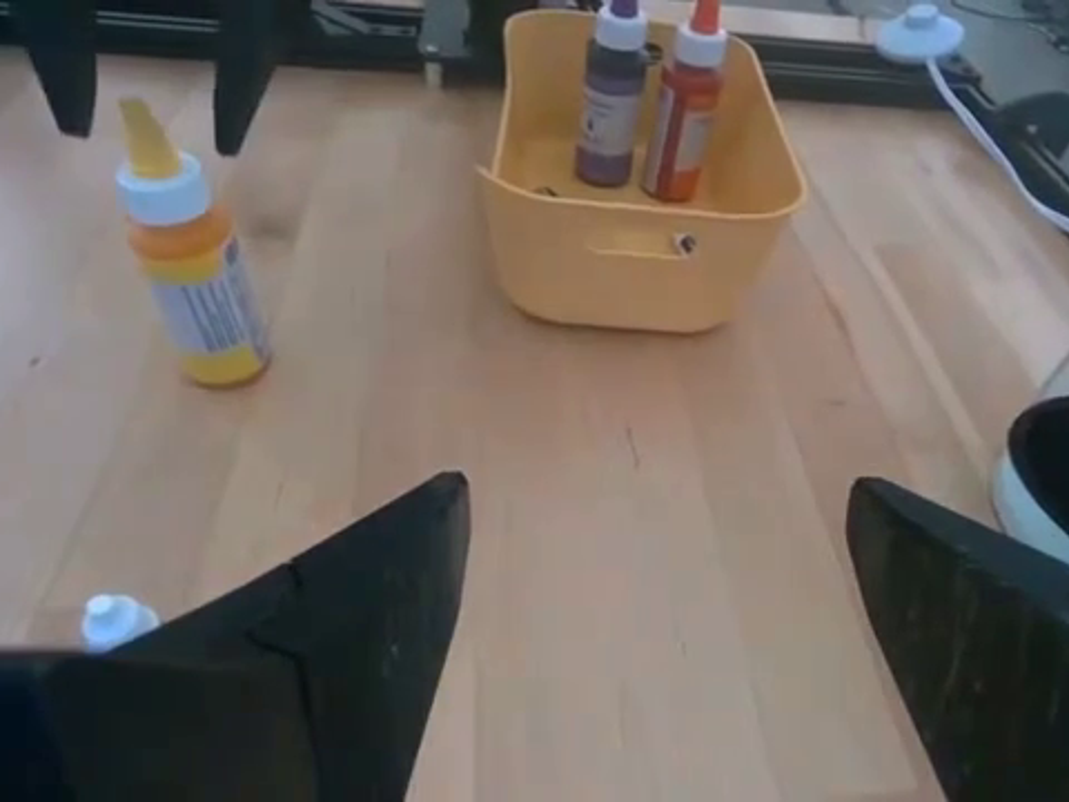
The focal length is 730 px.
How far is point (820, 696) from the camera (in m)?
0.239
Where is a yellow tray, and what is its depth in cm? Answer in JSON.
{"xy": [642, 246], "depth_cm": 30.2}
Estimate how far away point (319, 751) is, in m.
0.063
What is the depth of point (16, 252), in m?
0.338
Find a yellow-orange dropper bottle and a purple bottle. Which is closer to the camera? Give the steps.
Yellow-orange dropper bottle: at (185, 255), depth ~ 25.9 cm
Purple bottle: at (609, 90), depth ~ 37.6 cm
Comparison: 25.9 < 37.6
Answer: yellow-orange dropper bottle
